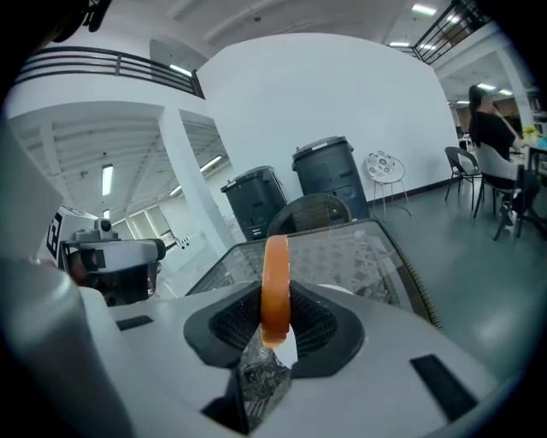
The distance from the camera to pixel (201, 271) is 8.7 ft.
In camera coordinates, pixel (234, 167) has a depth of 6.9 ft.
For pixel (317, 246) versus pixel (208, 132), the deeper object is pixel (208, 132).
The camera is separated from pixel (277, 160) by 6.0 ft.
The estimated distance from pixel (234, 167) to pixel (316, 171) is 5.1 ft.
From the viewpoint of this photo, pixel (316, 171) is 3.5 ft away.
